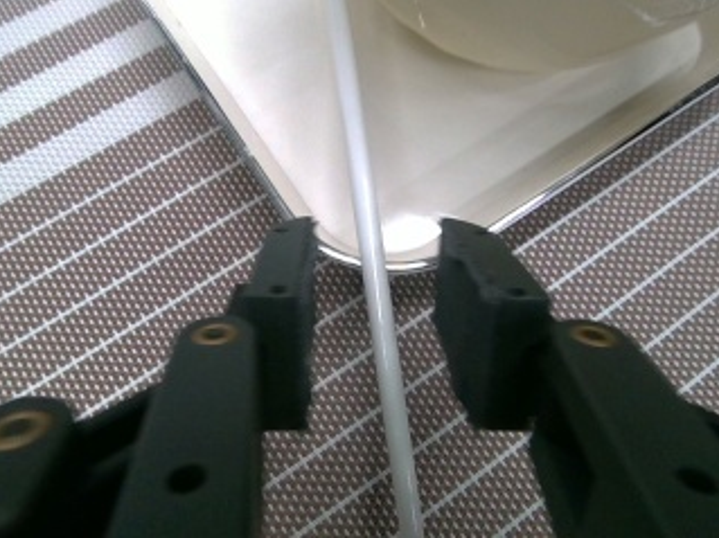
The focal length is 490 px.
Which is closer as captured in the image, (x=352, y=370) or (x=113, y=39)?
(x=352, y=370)

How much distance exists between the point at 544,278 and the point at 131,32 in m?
0.140

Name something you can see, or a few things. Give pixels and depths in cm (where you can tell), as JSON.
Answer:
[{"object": "striped woven placemat", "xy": [37, 223], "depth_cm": 12.8}, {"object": "thin white plastic rod", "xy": [370, 278]}, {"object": "shallow white square tray", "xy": [589, 133], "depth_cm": 13.7}]

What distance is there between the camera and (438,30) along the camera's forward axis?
0.397 feet

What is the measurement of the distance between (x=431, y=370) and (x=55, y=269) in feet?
0.331

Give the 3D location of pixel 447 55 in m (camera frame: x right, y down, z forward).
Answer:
(0.026, -0.063, 0.144)

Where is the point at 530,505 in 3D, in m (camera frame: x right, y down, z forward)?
(0.040, 0.055, 0.114)

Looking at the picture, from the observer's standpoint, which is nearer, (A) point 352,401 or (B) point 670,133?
(A) point 352,401

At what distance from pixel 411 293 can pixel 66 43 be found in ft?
0.419

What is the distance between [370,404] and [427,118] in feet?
0.261

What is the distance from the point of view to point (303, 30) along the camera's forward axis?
14.5 centimetres

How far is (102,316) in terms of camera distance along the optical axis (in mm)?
122

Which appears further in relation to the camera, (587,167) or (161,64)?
(161,64)

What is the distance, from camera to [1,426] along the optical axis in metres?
0.056

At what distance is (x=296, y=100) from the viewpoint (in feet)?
0.454

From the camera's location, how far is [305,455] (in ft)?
0.379

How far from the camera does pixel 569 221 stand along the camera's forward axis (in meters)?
0.134

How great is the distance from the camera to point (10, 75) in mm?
141
